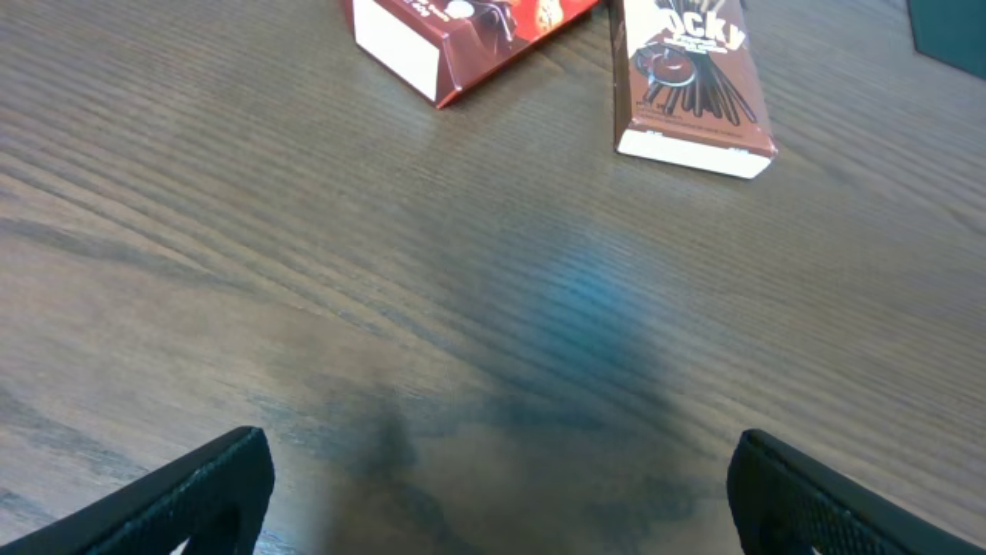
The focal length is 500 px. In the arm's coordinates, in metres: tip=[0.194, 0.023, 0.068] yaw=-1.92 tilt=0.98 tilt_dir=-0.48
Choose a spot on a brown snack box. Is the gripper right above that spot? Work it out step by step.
Brown snack box: pixel (689, 116)
Spot straight below the gripper: (443, 497)
Gap right in the picture ≈ 0.105 m
Gap up in the picture ≈ 0.169 m
Picture right, in the arm's axes = (cos(yaw), sin(yaw)) = (cos(-1.92), sin(-1.92)) = (-0.342, -0.940)
Picture up, in the arm's axes = (-sin(yaw), cos(yaw)) = (0.940, -0.342)
Move = gap right * picture right + gap up * picture up = 0.105 * (-0.342, -0.940) + 0.169 * (0.940, -0.342) = (0.123, -0.156) m
Goal = tip + move = (0.194, 0.023) + (0.123, -0.156) = (0.317, -0.133) m
Distance to move = sqrt(0.123^2 + (-0.156)^2) = 0.199 m
Lined up (within 0.02 m)? 0.199 >= 0.02, so no
